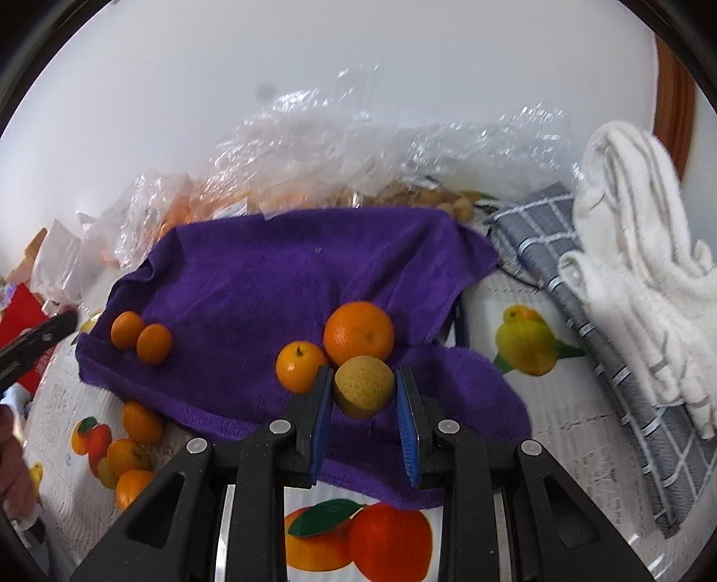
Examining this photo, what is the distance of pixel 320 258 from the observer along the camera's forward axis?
0.246 m

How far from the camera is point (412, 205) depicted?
25.8 cm

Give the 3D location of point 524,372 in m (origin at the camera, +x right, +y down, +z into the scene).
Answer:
(0.107, 0.046, 0.158)

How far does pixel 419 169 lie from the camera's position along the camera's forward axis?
0.693 feet

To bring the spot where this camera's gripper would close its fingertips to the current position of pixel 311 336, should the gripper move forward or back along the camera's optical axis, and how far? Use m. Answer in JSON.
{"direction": "forward", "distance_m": 0.060}

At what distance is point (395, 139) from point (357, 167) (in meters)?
0.049

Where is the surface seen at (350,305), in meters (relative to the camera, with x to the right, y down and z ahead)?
(-0.008, 0.001, 0.159)

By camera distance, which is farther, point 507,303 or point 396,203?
point 396,203

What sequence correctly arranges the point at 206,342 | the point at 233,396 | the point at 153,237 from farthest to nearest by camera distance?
1. the point at 153,237
2. the point at 206,342
3. the point at 233,396

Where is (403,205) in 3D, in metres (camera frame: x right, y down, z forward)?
(0.037, -0.095, 0.254)

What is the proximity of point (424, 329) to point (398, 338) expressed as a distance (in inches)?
0.72

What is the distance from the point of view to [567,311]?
16.1cm

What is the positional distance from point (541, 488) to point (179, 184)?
45.6cm

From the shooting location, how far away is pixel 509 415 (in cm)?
10.8

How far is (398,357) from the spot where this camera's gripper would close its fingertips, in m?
0.044

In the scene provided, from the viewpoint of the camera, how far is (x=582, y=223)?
18.9cm

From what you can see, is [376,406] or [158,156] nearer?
[376,406]

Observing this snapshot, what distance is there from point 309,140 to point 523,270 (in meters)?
0.264

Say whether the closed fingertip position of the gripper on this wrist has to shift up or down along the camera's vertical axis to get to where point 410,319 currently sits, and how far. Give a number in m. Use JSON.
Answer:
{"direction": "up", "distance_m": 0.026}

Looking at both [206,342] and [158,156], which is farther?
[158,156]

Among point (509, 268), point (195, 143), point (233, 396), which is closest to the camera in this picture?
point (233, 396)

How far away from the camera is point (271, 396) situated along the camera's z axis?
0.161 metres

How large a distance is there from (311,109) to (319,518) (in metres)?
0.345

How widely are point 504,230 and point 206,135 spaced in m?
0.403

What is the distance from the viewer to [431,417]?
8.3 centimetres

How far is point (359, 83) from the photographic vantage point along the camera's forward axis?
7.94 inches

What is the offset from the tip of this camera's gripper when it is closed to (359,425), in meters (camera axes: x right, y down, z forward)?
(-0.004, 0.031, 0.012)
